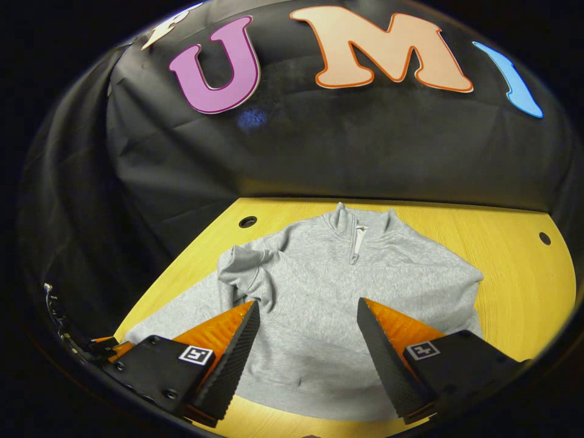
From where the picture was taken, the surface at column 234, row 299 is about 0.299 m away.
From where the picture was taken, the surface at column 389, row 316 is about 0.101 m away.
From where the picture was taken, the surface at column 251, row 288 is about 0.305 m away.
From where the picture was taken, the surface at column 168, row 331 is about 0.262 m away.
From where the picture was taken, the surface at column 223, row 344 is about 0.080 m away.
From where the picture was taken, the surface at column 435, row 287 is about 0.214 m away.
